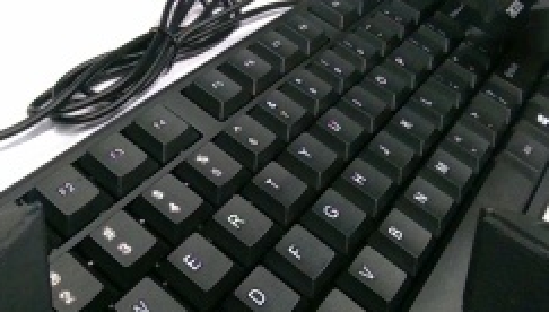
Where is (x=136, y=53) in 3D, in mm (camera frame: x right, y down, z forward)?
(-57, -42, 200)

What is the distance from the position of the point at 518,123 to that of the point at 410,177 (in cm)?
6.5

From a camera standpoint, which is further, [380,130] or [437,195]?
[380,130]

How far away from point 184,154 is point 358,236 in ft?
0.194

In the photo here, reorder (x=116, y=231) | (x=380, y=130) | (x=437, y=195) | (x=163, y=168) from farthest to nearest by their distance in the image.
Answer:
(x=380, y=130) > (x=437, y=195) > (x=163, y=168) > (x=116, y=231)

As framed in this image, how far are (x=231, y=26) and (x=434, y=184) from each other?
116 mm

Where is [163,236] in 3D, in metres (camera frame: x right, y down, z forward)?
(-0.031, 0.022, 0.133)

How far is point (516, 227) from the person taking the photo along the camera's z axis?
87 mm

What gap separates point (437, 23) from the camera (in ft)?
0.803

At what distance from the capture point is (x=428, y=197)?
16.7cm

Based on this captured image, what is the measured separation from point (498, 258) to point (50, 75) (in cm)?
17.0

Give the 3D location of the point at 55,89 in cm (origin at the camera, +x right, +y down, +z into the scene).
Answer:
(-8.2, -2.5, 17.7)

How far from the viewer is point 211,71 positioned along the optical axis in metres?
0.179

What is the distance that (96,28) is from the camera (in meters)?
0.217

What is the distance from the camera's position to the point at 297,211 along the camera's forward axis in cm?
15.2

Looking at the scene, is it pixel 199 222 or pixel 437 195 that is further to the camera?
pixel 437 195

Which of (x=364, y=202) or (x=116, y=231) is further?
(x=364, y=202)

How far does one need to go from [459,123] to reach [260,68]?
0.079 metres

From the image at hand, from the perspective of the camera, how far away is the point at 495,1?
8.91 inches

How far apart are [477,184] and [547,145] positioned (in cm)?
4.1

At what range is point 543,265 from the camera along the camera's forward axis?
80mm

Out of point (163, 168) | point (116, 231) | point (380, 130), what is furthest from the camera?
point (380, 130)

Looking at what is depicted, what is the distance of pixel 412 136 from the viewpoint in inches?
7.31
